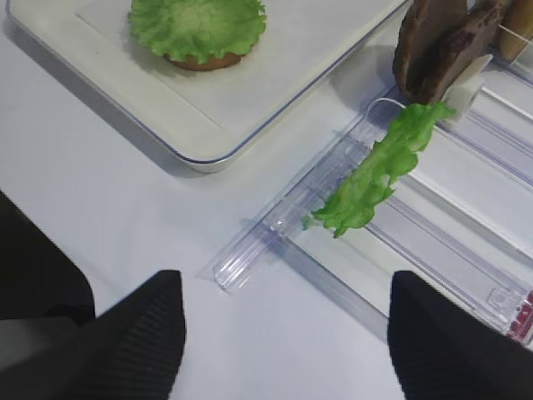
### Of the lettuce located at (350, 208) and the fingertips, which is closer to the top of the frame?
The lettuce located at (350, 208) is nearer the top of the frame than the fingertips.

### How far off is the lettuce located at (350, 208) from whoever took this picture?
Measured from the camera, the lettuce located at (350, 208) is 248 millimetres away.

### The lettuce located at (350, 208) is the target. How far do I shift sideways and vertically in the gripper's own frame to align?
The alignment correction needed for the lettuce located at (350, 208) in the end effector's frame is 36 millimetres to the right and 27 millimetres down.

